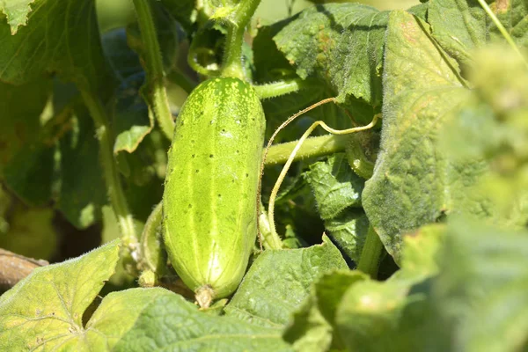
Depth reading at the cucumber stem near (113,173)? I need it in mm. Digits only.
676
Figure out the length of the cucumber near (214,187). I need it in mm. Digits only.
120
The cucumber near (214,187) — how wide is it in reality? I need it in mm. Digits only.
48
